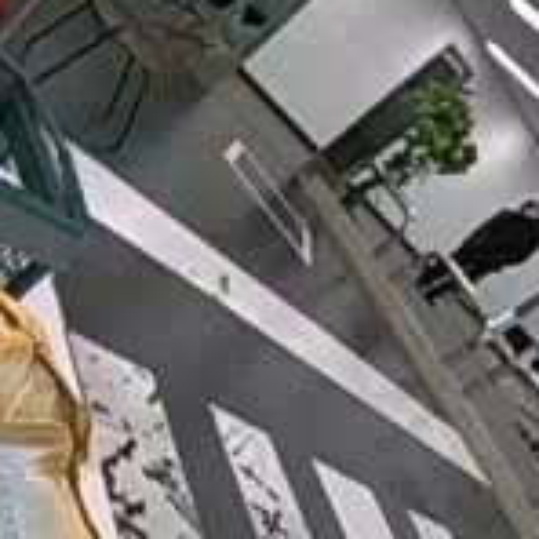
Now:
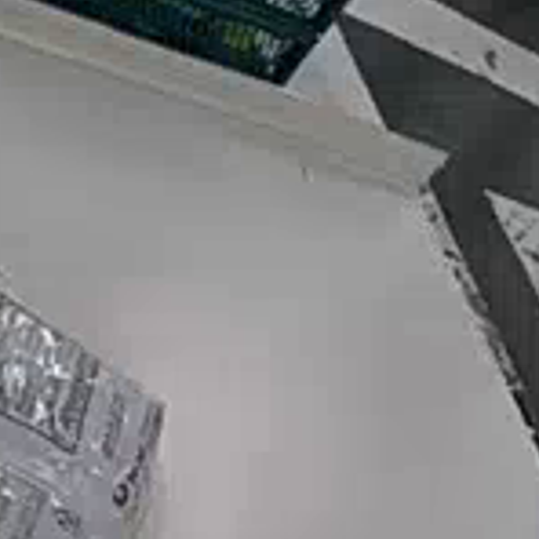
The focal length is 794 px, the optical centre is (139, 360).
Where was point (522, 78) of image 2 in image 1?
[247, 303]
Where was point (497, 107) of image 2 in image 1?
[222, 324]
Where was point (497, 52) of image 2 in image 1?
[229, 278]
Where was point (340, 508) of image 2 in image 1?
out of view
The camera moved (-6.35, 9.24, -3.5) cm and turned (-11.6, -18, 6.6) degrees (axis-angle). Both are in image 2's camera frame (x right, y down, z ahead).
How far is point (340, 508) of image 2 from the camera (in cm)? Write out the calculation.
Same point in image 1: out of view, so can't triangulate
Depth ≈ 43.4 cm
